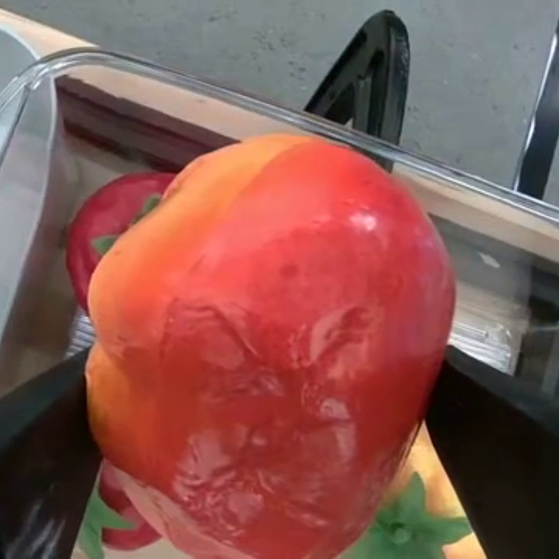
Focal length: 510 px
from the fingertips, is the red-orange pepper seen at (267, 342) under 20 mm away no
